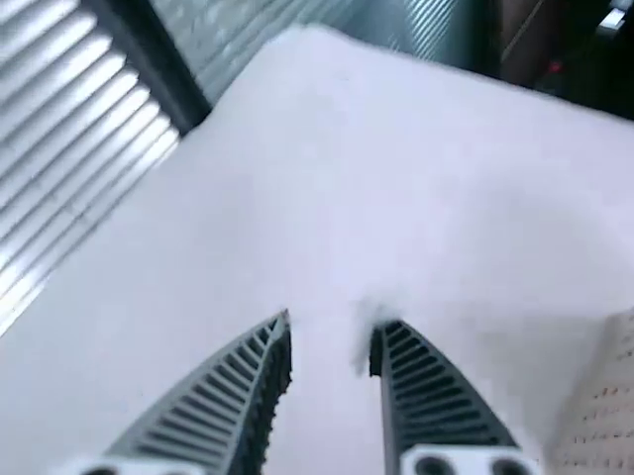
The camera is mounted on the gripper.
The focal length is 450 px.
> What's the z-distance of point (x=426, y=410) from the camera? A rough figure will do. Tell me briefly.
Around 4 in.
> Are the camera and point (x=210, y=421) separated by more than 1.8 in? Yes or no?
yes
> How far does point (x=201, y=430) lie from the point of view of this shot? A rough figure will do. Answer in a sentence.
The depth is 4 in.
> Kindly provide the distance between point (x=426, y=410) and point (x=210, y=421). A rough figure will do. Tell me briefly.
Just about 2 in.
